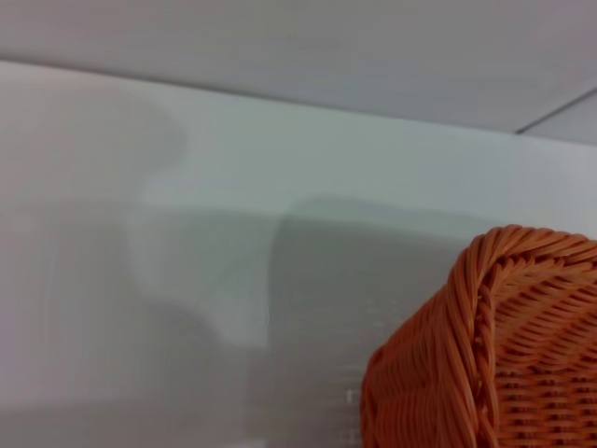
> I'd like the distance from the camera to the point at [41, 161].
24.7 centimetres.
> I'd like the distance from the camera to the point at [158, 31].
24.3 centimetres.
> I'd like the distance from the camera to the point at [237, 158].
28.6 centimetres.
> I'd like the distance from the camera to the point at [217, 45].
25.5 centimetres.
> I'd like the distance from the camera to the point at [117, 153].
26.1 centimetres.
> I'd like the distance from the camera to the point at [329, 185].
30.4 centimetres.
